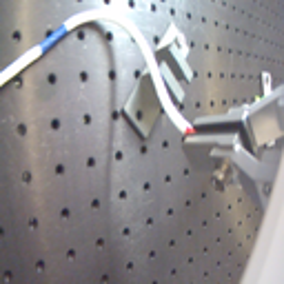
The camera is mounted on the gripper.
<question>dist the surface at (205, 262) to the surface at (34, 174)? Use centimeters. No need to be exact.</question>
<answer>20cm.</answer>
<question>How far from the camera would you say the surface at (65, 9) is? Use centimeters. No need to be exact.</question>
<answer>16cm.</answer>
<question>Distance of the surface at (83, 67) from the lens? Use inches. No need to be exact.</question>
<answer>7in.</answer>
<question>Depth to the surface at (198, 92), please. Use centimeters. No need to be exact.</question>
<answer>24cm.</answer>
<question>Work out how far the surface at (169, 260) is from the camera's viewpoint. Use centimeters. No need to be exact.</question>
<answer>22cm.</answer>
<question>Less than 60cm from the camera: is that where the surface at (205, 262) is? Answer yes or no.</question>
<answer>Yes.</answer>
